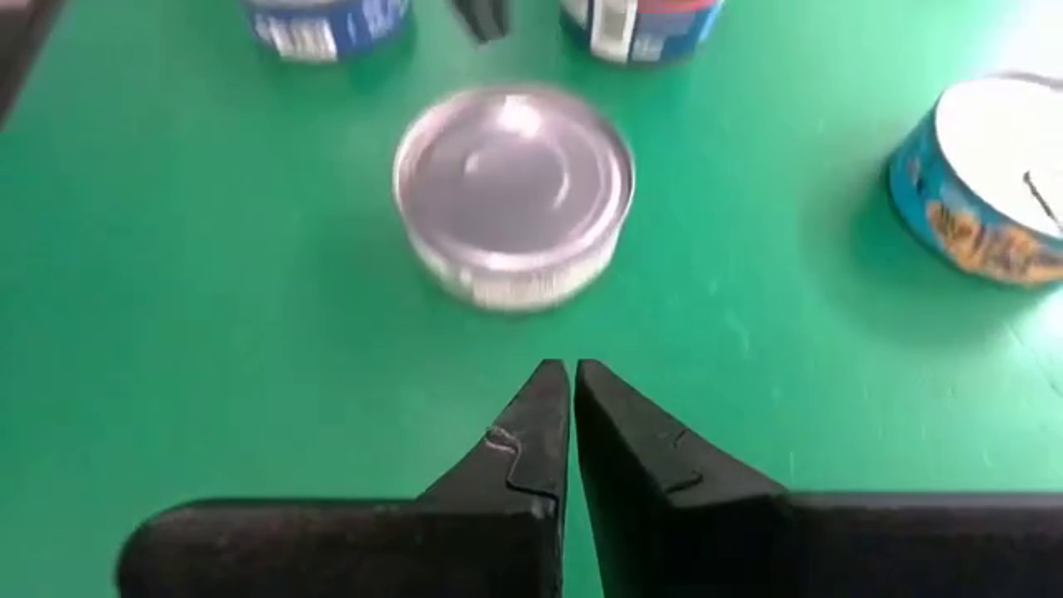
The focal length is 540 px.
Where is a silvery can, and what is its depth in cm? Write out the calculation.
Position in the image: (517, 190)
Edge pixels: (394, 198), (631, 198)
Size in pixels = 631 - 394 = 237 px
Physical size ≈ 8.1 cm
Depth = focal length · physical size / size in pixels = 540 · 8.1 / 237 = 18.5 cm
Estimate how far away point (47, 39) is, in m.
0.273
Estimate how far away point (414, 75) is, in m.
0.265
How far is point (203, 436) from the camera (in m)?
0.180
